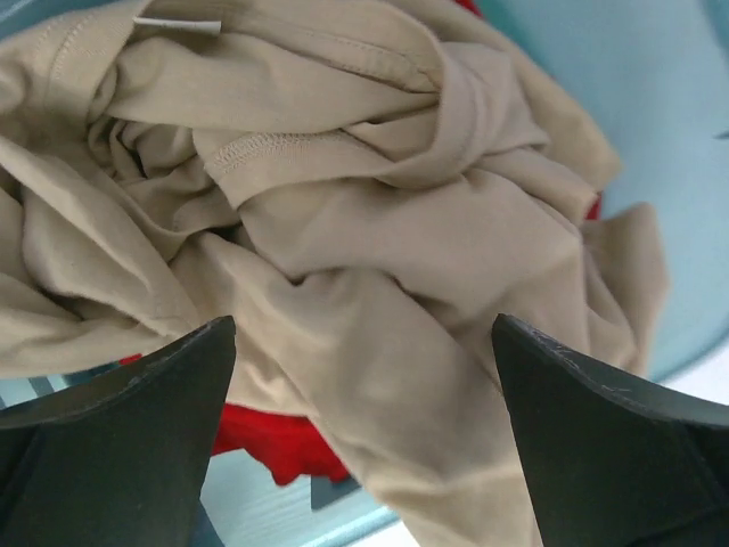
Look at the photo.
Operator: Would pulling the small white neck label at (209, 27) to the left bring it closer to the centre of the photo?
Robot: no
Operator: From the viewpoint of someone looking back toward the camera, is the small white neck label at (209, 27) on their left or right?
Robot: right
